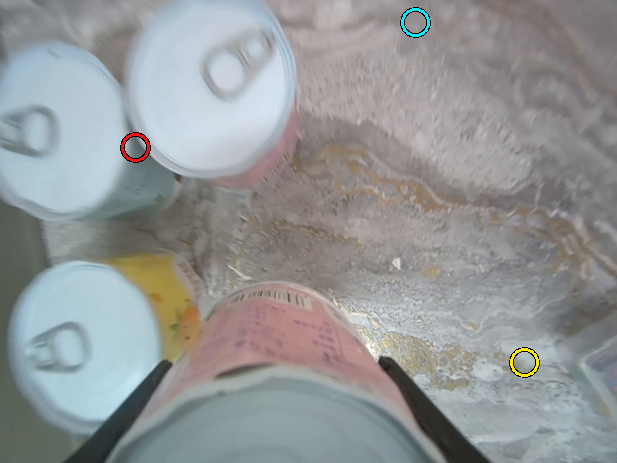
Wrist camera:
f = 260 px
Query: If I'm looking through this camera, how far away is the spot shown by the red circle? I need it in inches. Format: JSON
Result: {"estimate_in": 4.3}
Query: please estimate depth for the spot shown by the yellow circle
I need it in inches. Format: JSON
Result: {"estimate_in": 7.1}
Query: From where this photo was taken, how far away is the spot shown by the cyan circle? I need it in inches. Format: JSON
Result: {"estimate_in": 6.6}
